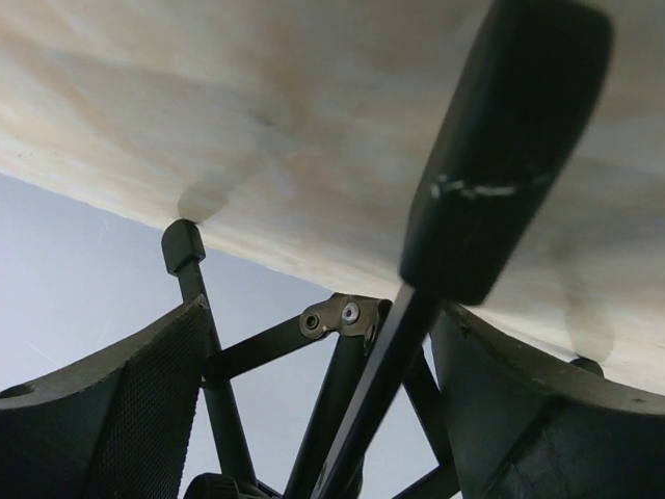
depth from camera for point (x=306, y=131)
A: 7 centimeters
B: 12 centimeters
A
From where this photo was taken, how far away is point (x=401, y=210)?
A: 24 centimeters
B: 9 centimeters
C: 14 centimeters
B
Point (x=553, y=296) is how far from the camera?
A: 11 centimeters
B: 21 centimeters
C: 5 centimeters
A
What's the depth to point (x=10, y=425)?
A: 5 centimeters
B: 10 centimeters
A
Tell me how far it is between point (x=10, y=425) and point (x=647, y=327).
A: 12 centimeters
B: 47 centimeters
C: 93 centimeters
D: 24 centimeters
A
